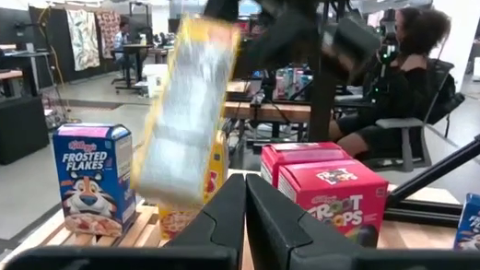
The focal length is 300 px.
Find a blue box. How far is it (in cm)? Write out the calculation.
Pixel: (93, 184)
Edges: (91, 124), (98, 235)
Span in the image = √((98 − 91)² + (235 − 124)²) = 111 px
Actual span ≈ 13.1 cm
Distance from the camera = focal length × actual span / span in the image = 300 × 13.1 / 111 = 35.4 cm
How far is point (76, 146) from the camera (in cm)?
32.1
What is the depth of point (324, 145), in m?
0.283
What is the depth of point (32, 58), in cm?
369.9
